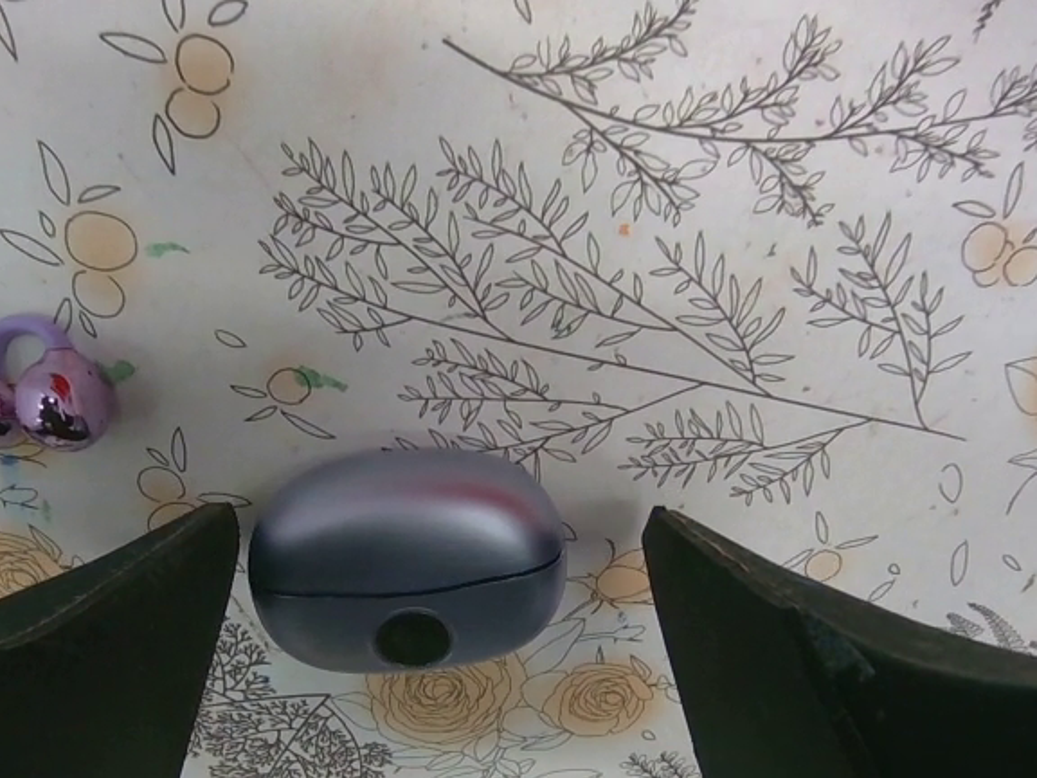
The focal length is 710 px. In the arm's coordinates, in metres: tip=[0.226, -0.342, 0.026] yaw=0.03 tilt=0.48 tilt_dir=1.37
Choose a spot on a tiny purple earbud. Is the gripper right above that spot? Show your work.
Tiny purple earbud: at (62, 404)
Spot straight below the gripper: (440, 524)
Error right in the picture ≈ -0.069 m
Error up in the picture ≈ 0.031 m
Picture right, in the arm's axes = (cos(yaw), sin(yaw)) = (cos(0.03), sin(0.03)) = (1.000, 0.030)
Picture up, in the arm's axes = (-sin(yaw), cos(yaw)) = (-0.030, 1.000)
Move = error right × picture right + error up × picture up = -0.069 × (1.000, 0.030) + 0.031 × (-0.030, 1.000) = (-0.070, 0.029) m
Target = tip + move = (0.226, -0.342) + (-0.070, 0.029) = (0.156, -0.313) m
Length of the move = √((-0.070)² + 0.029²) = 0.076 m
Lined up (within 0.02 m)? 0.076 ≥ 0.02, so no
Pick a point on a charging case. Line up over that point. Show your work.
Charging case: at (407, 559)
Spot straight below the gripper: (440, 524)
Error right in the picture ≈ -0.008 m
Error up in the picture ≈ 0.004 m
Picture right, in the arm's axes = (cos(yaw), sin(yaw)) = (cos(0.03), sin(0.03)) = (1.000, 0.030)
Picture up, in the arm's axes = (-sin(yaw), cos(yaw)) = (-0.030, 1.000)
Move = error right × picture right + error up × picture up = -0.008 × (1.000, 0.030) + 0.004 × (-0.030, 1.000) = (-0.008, 0.004) m
Target = tip + move = (0.226, -0.342) + (-0.008, 0.004) = (0.218, -0.338) m
Length of the move = √((-0.008)² + 0.004²) = 0.009 m
Lined up before moving (within 0.02 m)? 0.009 < 0.02, so yes
